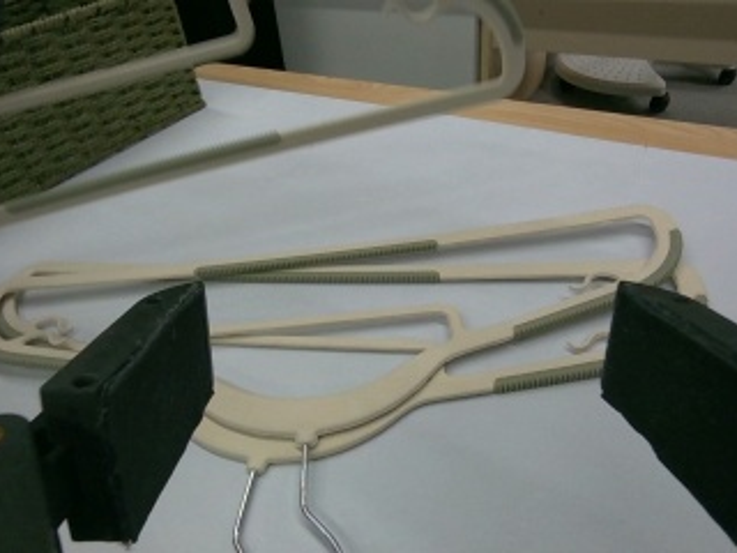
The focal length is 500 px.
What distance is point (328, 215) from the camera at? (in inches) about 13.8 in
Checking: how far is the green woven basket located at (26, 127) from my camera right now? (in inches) about 15.7 in
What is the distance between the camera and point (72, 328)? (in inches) about 11.4 in
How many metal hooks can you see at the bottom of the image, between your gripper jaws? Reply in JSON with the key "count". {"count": 2}
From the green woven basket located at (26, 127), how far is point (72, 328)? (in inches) about 8.3 in
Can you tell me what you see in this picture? Several cream plastic clothes hangers with grey-green ribbed grips are on and above a white-covered table, with a green woven basket behind them and two dark gripper jaws in the foreground.
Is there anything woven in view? Yes, there is a green woven item at the upper left.
